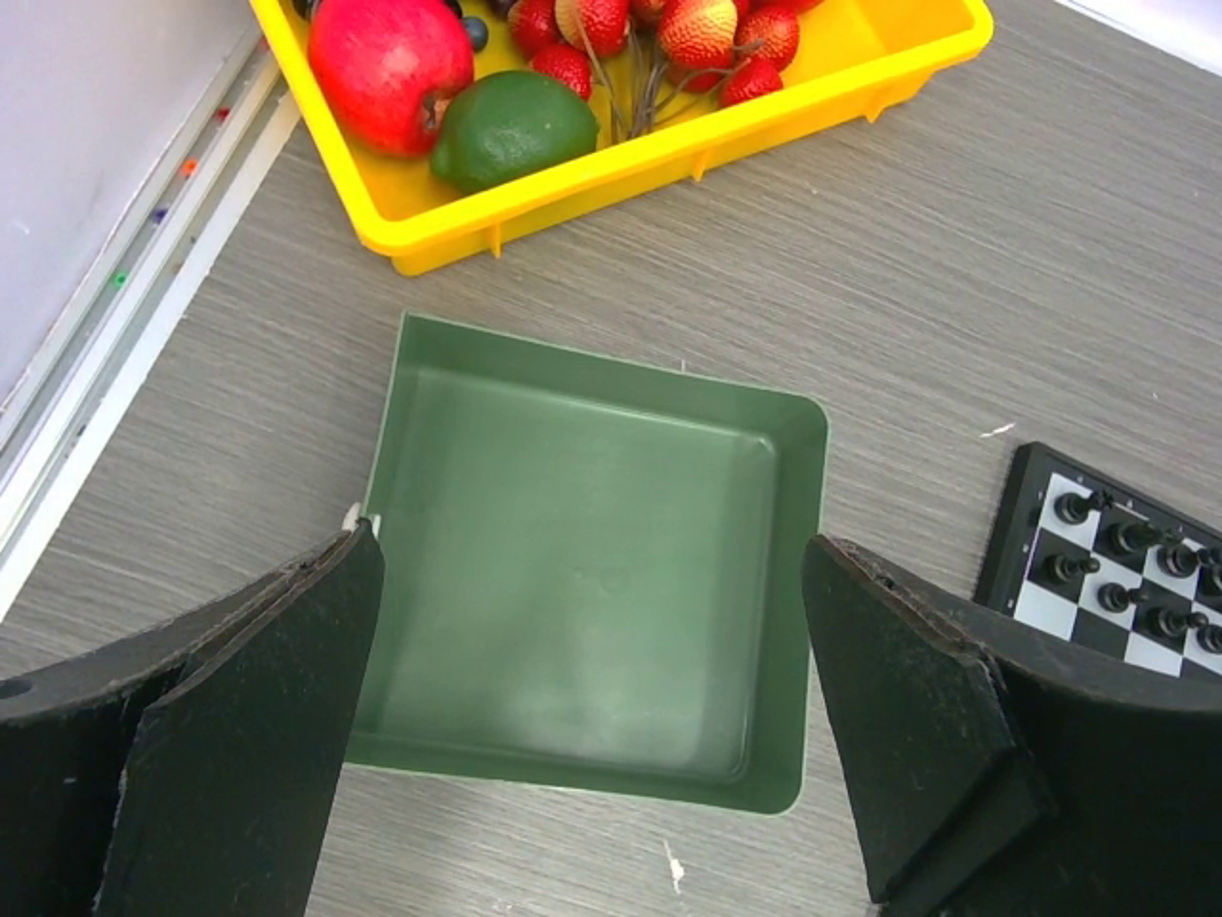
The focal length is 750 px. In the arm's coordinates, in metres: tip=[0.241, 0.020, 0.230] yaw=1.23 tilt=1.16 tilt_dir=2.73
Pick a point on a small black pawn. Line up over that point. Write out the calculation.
Small black pawn: at (1114, 597)
Going straight down, the gripper lands at: (529, 624)
Offset right in the image ≈ 0.301 m
Offset up in the image ≈ 0.014 m
Image right, in the arm's axes = (cos(yaw), sin(yaw)) = (cos(1.23), sin(1.23)) = (0.334, 0.942)
Image up, in the arm's axes = (-sin(yaw), cos(yaw)) = (-0.942, 0.334)
Move = offset right × image right + offset up × image up = 0.301 × (0.334, 0.942) + 0.014 × (-0.942, 0.334) = (0.087, 0.288) m
New position = tip + move = (0.241, 0.020) + (0.087, 0.288) = (0.328, 0.308) m
Length of the move = √(0.087² + 0.288²) = 0.301 m
Lined up already (within 0.02 m)? 0.301 ≥ 0.02, so no
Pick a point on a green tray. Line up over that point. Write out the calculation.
Green tray: at (596, 520)
Going straight down, the gripper lands at: (529, 624)
Offset right in the image ≈ 0.031 m
Offset up in the image ≈ 0.050 m
Image right, in the arm's axes = (cos(yaw), sin(yaw)) = (cos(1.23), sin(1.23)) = (0.334, 0.942)
Image up, in the arm's axes = (-sin(yaw), cos(yaw)) = (-0.942, 0.334)
Move = offset right × image right + offset up × image up = 0.031 × (0.334, 0.942) + 0.050 × (-0.942, 0.334) = (-0.037, 0.046) m
New position = tip + move = (0.241, 0.020) + (-0.037, 0.046) = (0.204, 0.066) m
Length of the move = √((-0.037)² + 0.046²) = 0.059 m
Lined up already (within 0.02 m)? 0.059 ≥ 0.02, so no
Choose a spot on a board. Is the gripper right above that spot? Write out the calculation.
Board: at (1016, 583)
Going straight down, the gripper lands at: (529, 624)
Offset right in the image ≈ 0.248 m
Offset up in the image ≈ 0.021 m
Image right, in the arm's axes = (cos(yaw), sin(yaw)) = (cos(1.23), sin(1.23)) = (0.334, 0.942)
Image up, in the arm's axes = (-sin(yaw), cos(yaw)) = (-0.942, 0.334)
Move = offset right × image right + offset up × image up = 0.248 × (0.334, 0.942) + 0.021 × (-0.942, 0.334) = (0.063, 0.241) m
New position = tip + move = (0.241, 0.020) + (0.063, 0.241) = (0.304, 0.261) m
Length of the move = √(0.063² + 0.241²) = 0.249 m
Lined up (within 0.02 m)? 0.249 ≥ 0.02, so no
